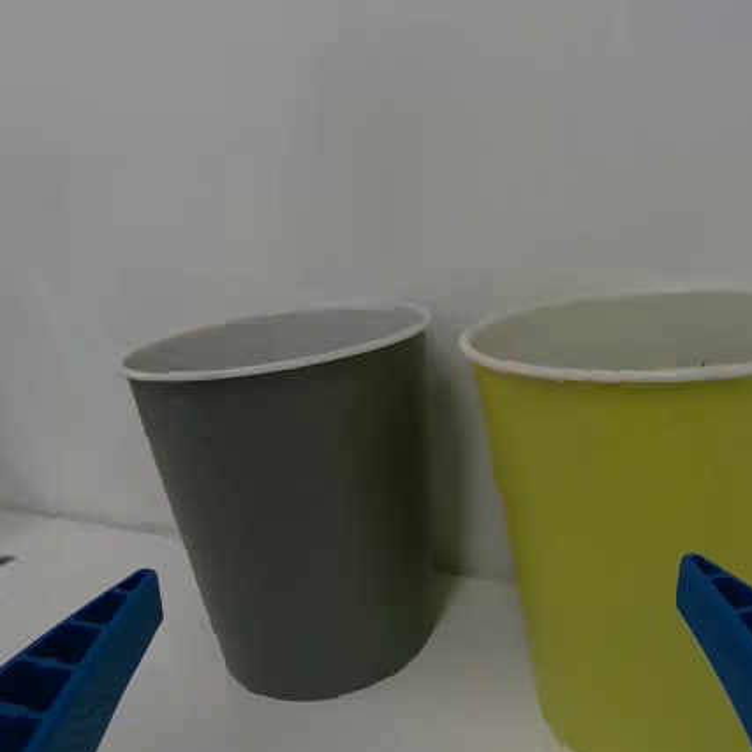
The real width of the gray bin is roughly 16.0cm.
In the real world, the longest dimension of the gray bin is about 28.0cm.
